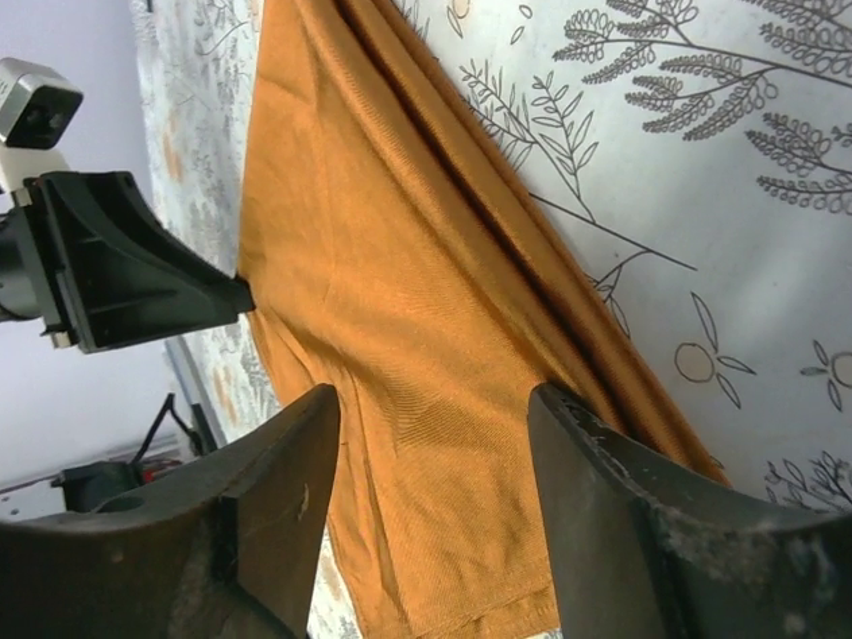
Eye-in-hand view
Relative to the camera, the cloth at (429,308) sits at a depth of 7 inches.
